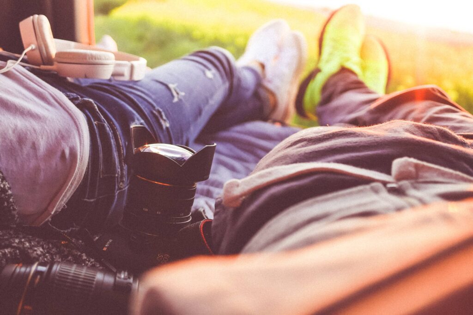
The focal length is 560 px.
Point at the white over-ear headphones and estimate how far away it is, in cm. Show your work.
Pixel: (76, 55)
Edges: (21, 37), (143, 76)
Apparent size = √((143 - 21)² + (76 - 37)²) = 128 px
True size ≈ 16.9 cm
Depth = focal length · true size / apparent size = 560 · 16.9 / 128 = 73.9 cm
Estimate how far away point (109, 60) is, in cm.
74.0
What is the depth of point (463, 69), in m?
1.485
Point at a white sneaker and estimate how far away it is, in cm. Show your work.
Pixel: (287, 75)
Edges: (277, 119), (296, 31)
Apparent size = √((296 - 277)² + (119 - 31)²) = 90 px
True size ≈ 21.5 cm
Depth = focal length · true size / apparent size = 560 · 21.5 / 90 = 133.8 cm
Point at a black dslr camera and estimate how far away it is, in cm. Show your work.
Pixel: (160, 206)
Edges: (140, 271), (178, 145)
Apparent size = √((178 - 140)² + (271 - 145)²) = 132 px
True size ≈ 14.6 cm
Depth = focal length · true size / apparent size = 560 · 14.6 / 132 = 61.9 cm
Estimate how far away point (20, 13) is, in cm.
89.3
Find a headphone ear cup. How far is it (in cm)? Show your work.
Pixel: (84, 63)
Edges: (54, 62), (114, 64)
Apparent size = √((114 - 54)² + (64 - 62)²) = 60 px
True size ≈ 7.8 cm
Depth = focal length · true size / apparent size = 560 · 7.8 / 60 = 72.8 cm
